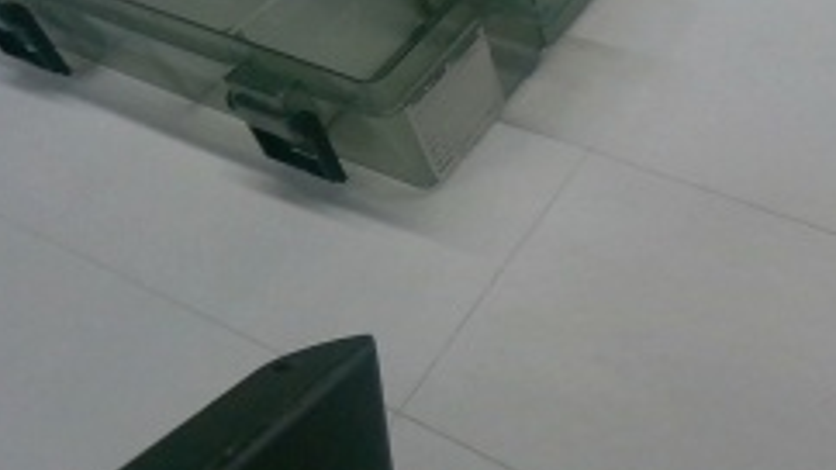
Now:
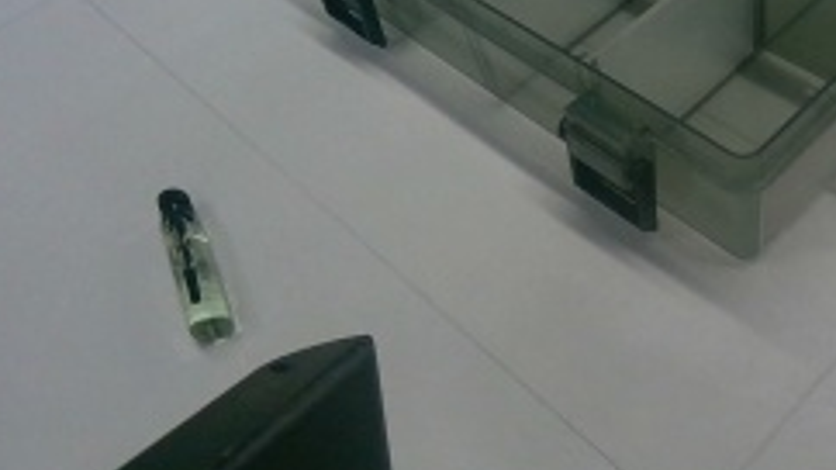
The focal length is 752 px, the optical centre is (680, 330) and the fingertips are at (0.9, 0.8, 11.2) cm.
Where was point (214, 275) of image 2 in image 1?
out of view
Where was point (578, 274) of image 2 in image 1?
[281, 232]
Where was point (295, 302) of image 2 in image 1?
[1, 311]
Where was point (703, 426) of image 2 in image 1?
[403, 329]
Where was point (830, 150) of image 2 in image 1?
[479, 79]
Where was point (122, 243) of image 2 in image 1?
out of view
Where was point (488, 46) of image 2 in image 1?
[160, 48]
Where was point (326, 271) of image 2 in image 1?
[32, 279]
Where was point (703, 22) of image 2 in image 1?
out of view
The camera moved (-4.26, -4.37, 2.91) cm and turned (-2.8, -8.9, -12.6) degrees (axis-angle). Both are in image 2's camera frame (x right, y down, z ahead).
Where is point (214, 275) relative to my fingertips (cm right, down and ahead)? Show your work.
Same point in image 1: out of view, so can't triangulate
Depth by eye ≈ 19.7 cm
Right of the camera = (x − centre x) × depth / focal length = (214 − 680) × 19.7 / 752 = -12.2 cm
Down from the camera = (y − centre y) × depth / focal length = (275 − 330) × 19.7 / 752 = -1.4 cm
From the fingertips = (right, down, depth) − fingertips = (-12.2, -1.4, 19.7) − (0.9, 0.8, 11.2) = (-13.1, -2.2, 8.5) cm
Would closing now pinch that exact spot? no
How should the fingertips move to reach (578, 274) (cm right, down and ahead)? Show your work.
Same point in image 1: (281, 232)
Lens distortion: small
Corrected for the turn = (281, 232) rotated by (2.8, 8.9, 12.6) degrees = (449, 134)
Disparity in y = 134 − 274 = -140 px
Pixels from centre = 134 − 330 = -196 px
Depth = (focal length × move down − pixels from centre × move ahead) / disparity = (752 × (-4.37) − (-196) × 2.91) / (-140) = (-3286.24 − (-570.36)) / (-140) = -2715.88 / (-140) = 19.4 cm
Right of the camera = (x − centre x) × depth / focal length = (578 − 680) × 19.4 / 752 = -2.6 cm
Down from the camera = (y − centre y) × depth / focal length = (274 − 330) × 19.4 / 752 = -1.4 cm
From the fingertips = (right, down, depth) − fingertips = (-2.6, -1.4, 19.4) − (0.9, 0.8, 11.2) = (-3.5, -2.2, 8.2) cm
Would closing now pinch that exact spot? no
